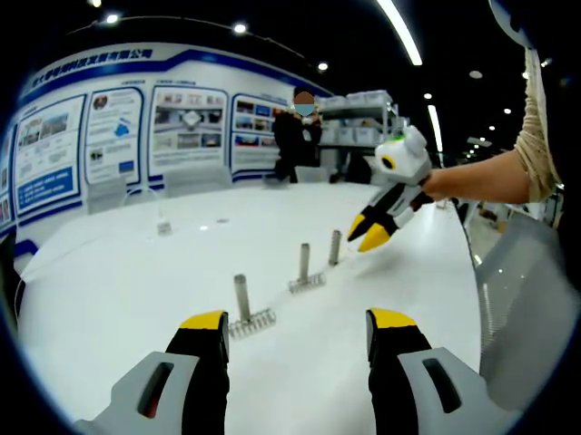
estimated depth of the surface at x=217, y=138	200 centimeters
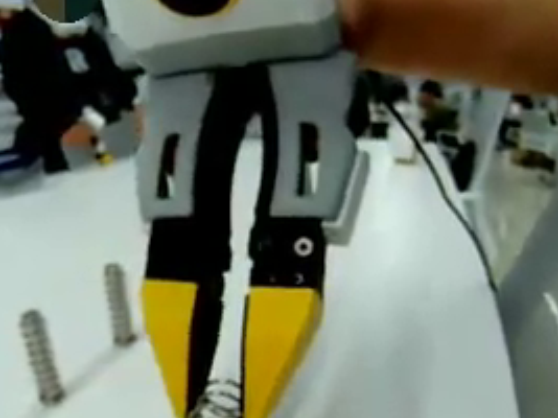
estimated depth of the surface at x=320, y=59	15 centimeters
